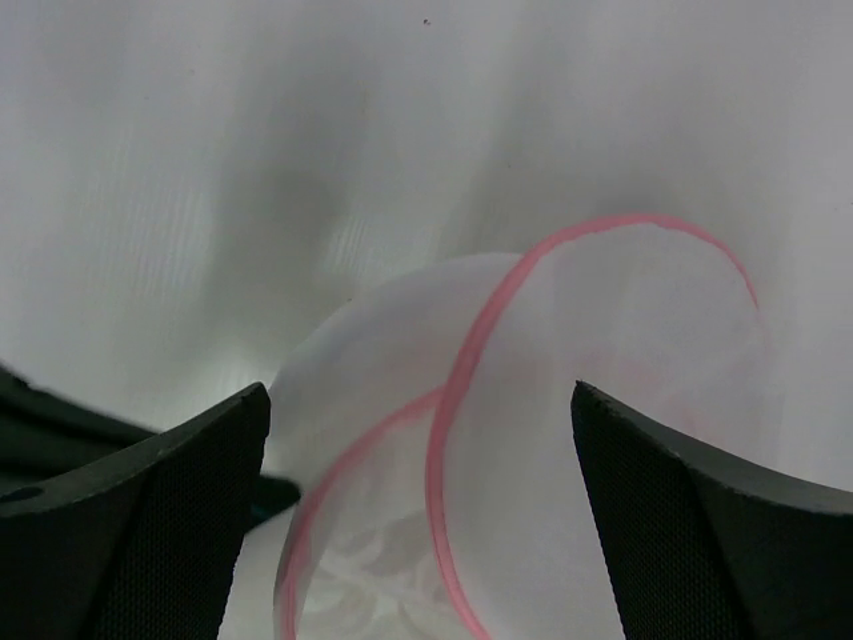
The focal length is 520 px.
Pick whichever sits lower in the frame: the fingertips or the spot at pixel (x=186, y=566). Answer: the spot at pixel (x=186, y=566)
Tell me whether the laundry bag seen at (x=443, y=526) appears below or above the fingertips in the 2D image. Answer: below
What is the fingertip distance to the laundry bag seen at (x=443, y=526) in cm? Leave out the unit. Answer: 14.6
